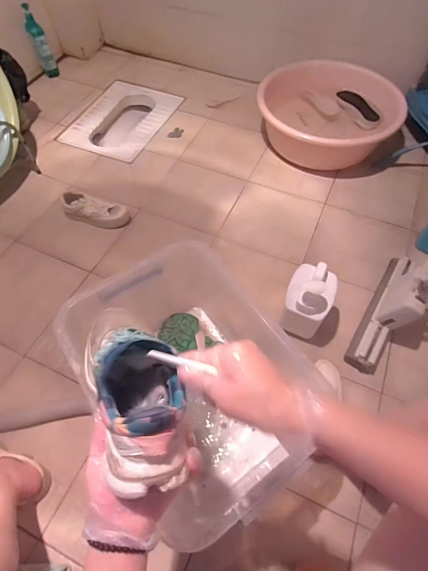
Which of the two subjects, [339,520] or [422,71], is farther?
[422,71]

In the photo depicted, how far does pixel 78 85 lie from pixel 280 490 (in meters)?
1.831

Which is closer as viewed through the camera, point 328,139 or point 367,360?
point 367,360

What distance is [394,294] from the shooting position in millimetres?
869

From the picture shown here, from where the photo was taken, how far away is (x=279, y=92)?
1.385 m

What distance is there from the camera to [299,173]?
125.9 cm

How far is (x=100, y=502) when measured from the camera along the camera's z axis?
336 mm

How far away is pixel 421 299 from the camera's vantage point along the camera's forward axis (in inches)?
30.80

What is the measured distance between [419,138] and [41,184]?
4.956 feet

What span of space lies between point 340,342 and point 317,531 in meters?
0.442

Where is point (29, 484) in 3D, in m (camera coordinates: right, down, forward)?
(-0.379, 0.408, 0.683)

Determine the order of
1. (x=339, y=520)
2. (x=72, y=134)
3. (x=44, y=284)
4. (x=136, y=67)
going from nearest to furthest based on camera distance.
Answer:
(x=339, y=520) → (x=44, y=284) → (x=72, y=134) → (x=136, y=67)

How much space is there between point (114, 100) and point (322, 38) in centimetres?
93.9

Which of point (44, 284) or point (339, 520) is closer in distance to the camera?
point (339, 520)

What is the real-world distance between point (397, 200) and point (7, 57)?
59.89 inches

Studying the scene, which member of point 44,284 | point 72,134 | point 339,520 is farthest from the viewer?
point 72,134

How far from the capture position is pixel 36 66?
1.528 metres

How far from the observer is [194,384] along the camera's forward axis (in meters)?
0.303

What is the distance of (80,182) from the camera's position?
1263mm

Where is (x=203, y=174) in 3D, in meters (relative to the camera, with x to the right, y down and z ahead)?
(-0.038, -0.422, 1.264)

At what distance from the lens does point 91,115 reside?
1488 mm

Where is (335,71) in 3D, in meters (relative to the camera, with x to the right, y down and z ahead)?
(0.475, -0.837, 1.301)

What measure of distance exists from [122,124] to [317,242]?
1060 millimetres
